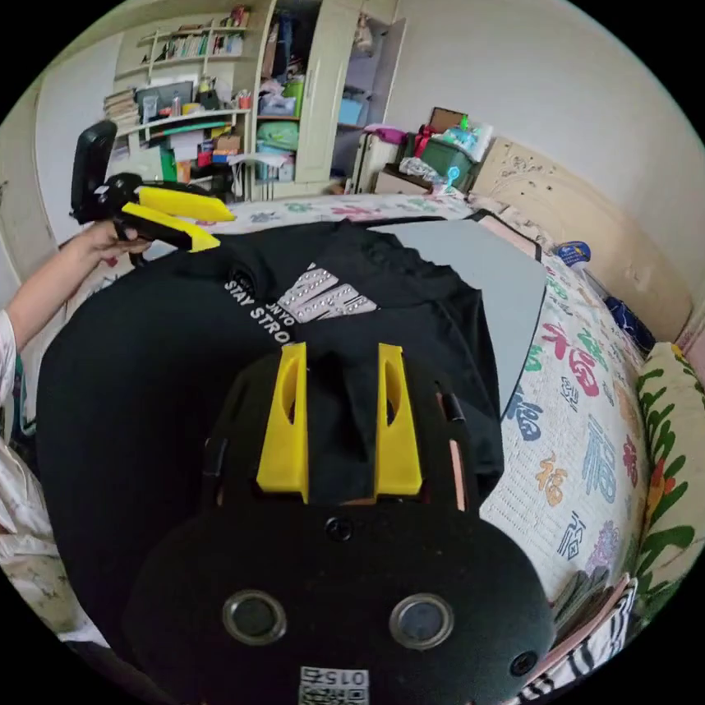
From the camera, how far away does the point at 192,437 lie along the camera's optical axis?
0.785ft

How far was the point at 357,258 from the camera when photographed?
1.871 feet

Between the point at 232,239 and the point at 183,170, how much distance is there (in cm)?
297.5

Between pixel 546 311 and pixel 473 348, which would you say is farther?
pixel 546 311

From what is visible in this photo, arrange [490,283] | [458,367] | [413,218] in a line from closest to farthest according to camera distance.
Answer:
[458,367], [490,283], [413,218]

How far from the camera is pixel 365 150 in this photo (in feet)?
7.33

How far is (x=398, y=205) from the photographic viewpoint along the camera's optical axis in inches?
45.75

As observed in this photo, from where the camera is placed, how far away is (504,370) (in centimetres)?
43.4

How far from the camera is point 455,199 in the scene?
1.77 m

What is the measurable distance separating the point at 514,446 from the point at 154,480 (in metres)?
0.55

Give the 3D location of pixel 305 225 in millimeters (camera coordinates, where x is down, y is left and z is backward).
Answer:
(-395, 143, -647)

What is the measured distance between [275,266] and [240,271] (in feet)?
0.27

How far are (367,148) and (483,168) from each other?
54.88 inches

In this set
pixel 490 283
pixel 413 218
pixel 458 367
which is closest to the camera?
pixel 458 367

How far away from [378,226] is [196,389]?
31.69 inches

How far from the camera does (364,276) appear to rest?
0.52m

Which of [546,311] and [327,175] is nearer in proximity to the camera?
[546,311]

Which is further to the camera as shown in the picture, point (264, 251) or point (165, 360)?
point (264, 251)

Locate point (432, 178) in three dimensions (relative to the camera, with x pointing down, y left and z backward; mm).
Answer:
(-1703, -810, -1834)

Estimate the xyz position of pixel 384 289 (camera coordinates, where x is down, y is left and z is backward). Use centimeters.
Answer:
(-14.0, -7.1, -50.3)

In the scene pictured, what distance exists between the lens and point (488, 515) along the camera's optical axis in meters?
0.26

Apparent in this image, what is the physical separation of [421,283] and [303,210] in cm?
62.1

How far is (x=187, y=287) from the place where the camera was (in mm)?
385
